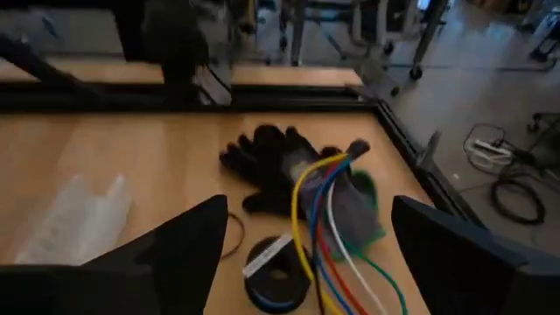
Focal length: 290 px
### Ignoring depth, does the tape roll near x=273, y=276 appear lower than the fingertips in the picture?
yes

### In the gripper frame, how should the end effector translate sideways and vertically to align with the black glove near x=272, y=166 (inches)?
1.0 inches left / 3.7 inches down

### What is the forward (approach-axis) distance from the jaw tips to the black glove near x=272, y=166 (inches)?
10.7 inches

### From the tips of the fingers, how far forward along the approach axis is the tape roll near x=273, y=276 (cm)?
13.4 centimeters

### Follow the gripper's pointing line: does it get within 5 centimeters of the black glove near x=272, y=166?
no

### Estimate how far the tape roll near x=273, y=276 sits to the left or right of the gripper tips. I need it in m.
0.020 meters left

